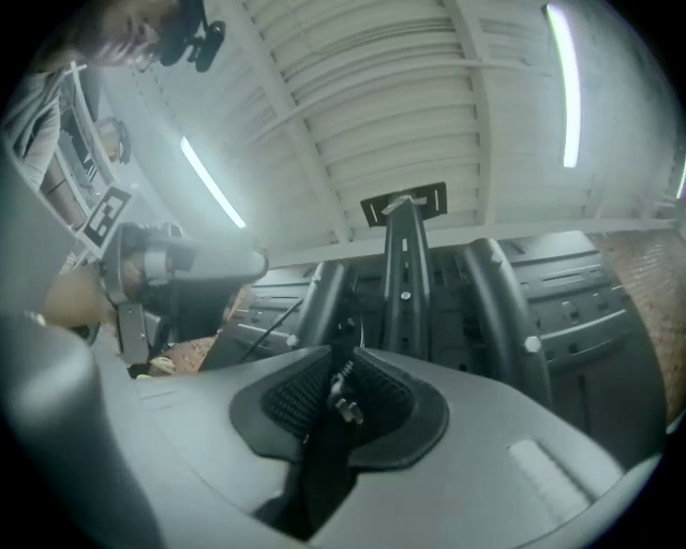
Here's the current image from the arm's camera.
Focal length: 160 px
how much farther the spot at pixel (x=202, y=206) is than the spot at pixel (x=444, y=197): 162 centimeters
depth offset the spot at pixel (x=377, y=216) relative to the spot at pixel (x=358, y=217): -119 centimeters
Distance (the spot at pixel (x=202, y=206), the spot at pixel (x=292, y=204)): 171 centimeters
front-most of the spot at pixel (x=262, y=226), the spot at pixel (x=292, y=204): the spot at pixel (x=292, y=204)
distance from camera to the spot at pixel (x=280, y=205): 179 centimeters
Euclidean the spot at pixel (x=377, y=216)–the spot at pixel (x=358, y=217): 125 centimeters
